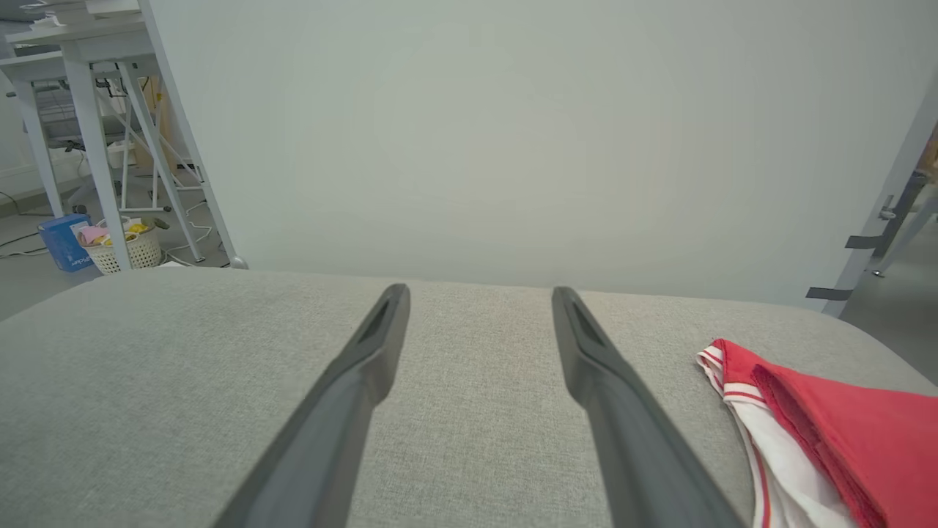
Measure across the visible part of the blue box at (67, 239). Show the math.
Actual size ≈ 22.2 cm
Edge pixels: (61, 217), (77, 269)
Size in the image = √((77 - 61)² + (269 - 217)²) = 54 px
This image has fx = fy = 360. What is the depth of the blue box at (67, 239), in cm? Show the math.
Depth = focal length · actual size / size in the image = 360 · 22.2 / 54 = 148.0 cm
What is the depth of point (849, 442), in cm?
20.1
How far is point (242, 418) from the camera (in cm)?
27.9
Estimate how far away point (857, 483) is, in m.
0.179
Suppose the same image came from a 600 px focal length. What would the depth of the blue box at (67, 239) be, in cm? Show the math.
Depth = focal length · actual size / size in the image = 600 · 22.2 / 54 = 246.7 cm
